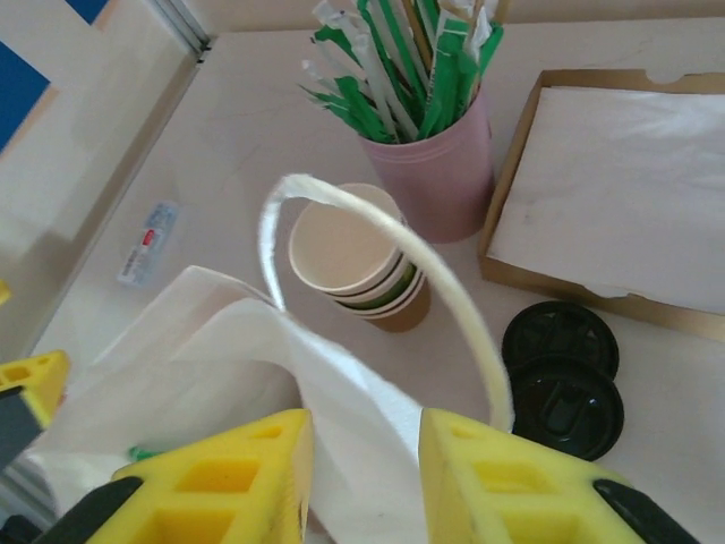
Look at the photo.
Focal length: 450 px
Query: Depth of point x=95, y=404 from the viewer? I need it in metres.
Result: 0.21 m.
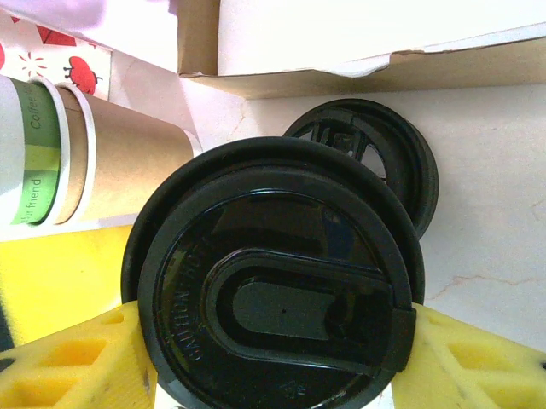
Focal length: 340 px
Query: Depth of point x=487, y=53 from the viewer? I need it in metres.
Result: 0.11 m.
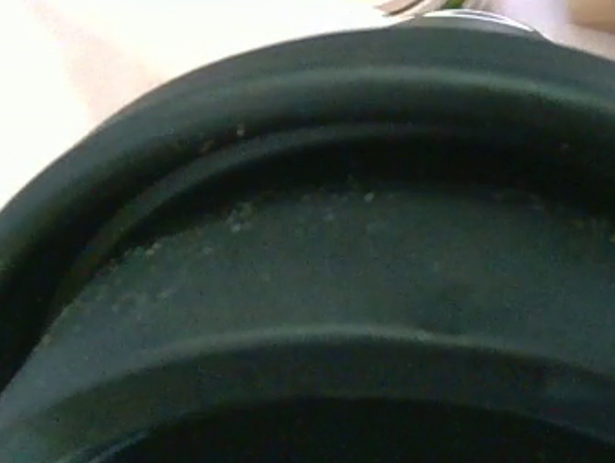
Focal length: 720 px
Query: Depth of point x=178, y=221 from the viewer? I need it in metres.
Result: 0.07 m.
